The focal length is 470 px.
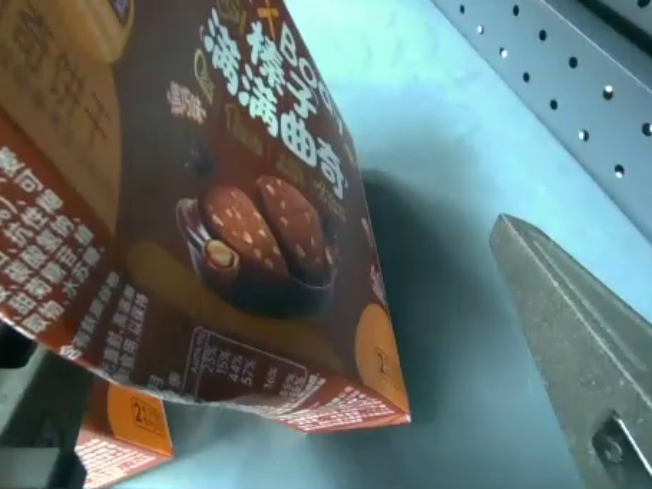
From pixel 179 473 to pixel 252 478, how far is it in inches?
1.11

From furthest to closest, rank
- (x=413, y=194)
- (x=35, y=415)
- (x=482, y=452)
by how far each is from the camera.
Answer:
(x=413, y=194) → (x=482, y=452) → (x=35, y=415)

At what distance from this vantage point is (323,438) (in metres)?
0.182

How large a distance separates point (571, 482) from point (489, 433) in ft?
0.095

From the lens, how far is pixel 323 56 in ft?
1.046

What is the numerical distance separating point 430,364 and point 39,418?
0.157 m

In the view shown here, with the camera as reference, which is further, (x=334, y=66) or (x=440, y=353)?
(x=334, y=66)

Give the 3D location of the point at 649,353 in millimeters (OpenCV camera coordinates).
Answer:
(53, 18, 84)

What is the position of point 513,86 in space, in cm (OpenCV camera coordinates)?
(10.9, -9.3, 29.1)

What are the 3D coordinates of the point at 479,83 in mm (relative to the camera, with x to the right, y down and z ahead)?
(91, -97, 298)

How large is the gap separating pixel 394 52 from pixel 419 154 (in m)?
0.094

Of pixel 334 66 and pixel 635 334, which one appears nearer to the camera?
pixel 635 334

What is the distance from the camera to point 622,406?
8.2cm

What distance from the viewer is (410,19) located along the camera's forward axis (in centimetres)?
33.9

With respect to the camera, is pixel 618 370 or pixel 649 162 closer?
pixel 618 370

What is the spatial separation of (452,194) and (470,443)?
121 mm

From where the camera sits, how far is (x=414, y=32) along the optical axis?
1.082ft

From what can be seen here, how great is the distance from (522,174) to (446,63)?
9.9cm

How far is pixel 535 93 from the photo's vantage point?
27.6 centimetres

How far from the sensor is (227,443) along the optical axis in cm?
17.9

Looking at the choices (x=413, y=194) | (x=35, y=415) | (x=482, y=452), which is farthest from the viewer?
(x=413, y=194)

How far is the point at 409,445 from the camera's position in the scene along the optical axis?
0.598 feet

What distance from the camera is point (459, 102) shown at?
0.948ft
